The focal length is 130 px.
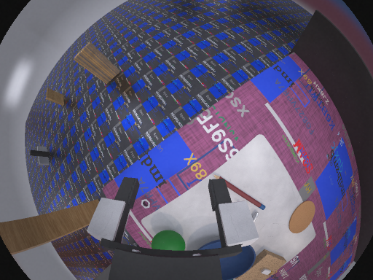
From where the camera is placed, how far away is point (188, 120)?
1064mm

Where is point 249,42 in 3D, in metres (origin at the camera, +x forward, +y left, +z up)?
(1.079, -0.723, 1.115)

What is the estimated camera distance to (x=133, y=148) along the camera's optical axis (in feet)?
3.645

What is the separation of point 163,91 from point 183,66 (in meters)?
0.338

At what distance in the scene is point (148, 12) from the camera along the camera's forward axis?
144.8 centimetres

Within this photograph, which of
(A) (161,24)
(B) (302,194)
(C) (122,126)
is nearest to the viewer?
(B) (302,194)

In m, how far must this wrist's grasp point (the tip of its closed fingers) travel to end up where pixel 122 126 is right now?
1.215

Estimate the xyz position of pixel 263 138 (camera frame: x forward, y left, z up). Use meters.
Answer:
(0.227, -0.152, 0.004)

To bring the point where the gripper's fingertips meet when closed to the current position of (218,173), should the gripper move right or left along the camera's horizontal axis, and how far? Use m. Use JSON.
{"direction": "right", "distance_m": 0.073}

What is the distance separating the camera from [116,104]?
121.0 centimetres

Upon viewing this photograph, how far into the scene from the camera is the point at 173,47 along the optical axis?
1202 mm

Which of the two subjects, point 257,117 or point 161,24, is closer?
point 257,117

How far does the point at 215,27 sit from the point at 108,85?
1.515 m

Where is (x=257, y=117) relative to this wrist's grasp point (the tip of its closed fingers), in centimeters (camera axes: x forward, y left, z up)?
(11.5, -15.7, 8.7)

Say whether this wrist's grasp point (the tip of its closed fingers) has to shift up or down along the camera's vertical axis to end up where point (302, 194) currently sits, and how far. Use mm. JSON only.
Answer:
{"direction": "down", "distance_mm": 82}

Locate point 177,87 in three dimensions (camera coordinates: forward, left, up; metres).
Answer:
(1.121, 0.083, 0.482)

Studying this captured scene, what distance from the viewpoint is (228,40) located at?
3.665 feet

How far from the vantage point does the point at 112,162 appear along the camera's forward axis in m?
1.130

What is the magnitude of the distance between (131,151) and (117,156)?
17.2 centimetres

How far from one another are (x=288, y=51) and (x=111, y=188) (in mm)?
2030

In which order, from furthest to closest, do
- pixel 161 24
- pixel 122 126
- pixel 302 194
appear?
pixel 161 24 → pixel 122 126 → pixel 302 194

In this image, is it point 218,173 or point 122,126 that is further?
point 122,126

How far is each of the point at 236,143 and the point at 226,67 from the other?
113.3cm

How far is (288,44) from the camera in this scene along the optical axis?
3.280 feet

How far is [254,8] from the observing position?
1153mm

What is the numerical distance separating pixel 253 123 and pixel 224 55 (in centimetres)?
122.9
